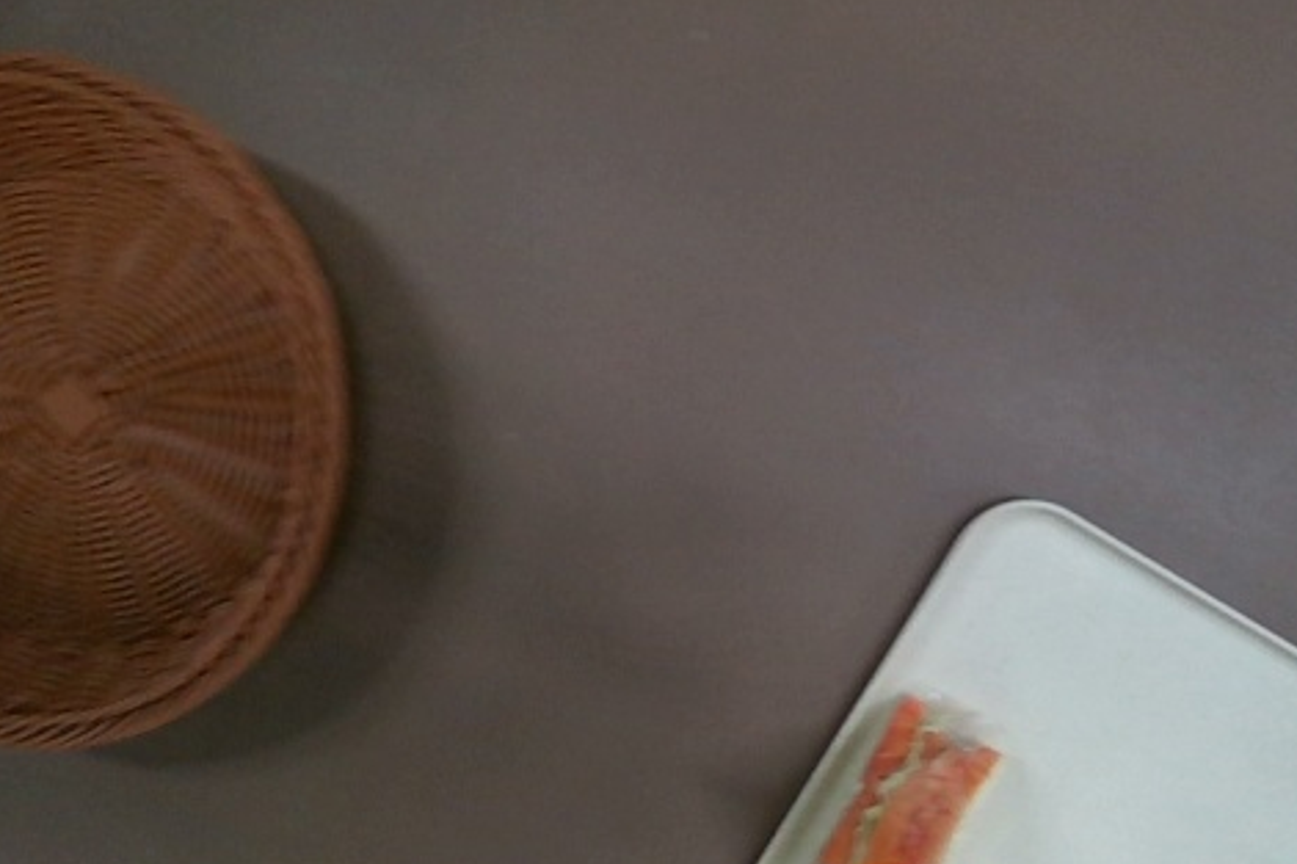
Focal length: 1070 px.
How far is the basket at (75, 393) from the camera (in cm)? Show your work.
True size ≈ 27.5 cm
Edge pixels: (117, 81), (117, 741)
Size in the image = 741 - 81 = 660 px
Depth = focal length · true size / size in the image = 1070 · 27.5 / 660 = 44.6 cm
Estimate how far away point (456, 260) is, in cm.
47.9
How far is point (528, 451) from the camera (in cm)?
48.3
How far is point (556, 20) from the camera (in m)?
0.467
